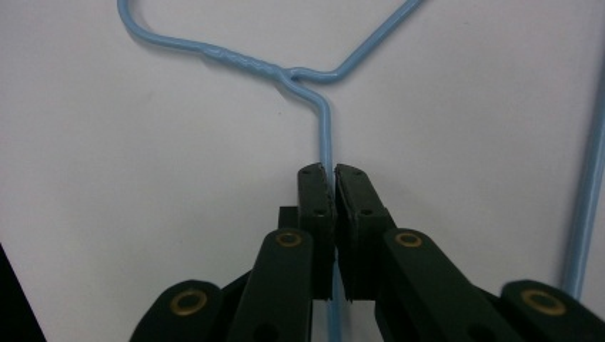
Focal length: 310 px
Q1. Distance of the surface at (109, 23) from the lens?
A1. 13 cm

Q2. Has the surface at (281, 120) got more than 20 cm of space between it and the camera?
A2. no

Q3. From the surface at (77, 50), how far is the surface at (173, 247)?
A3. 9 cm

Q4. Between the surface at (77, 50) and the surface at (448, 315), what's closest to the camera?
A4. the surface at (448, 315)

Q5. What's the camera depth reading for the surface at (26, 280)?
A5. 11 cm

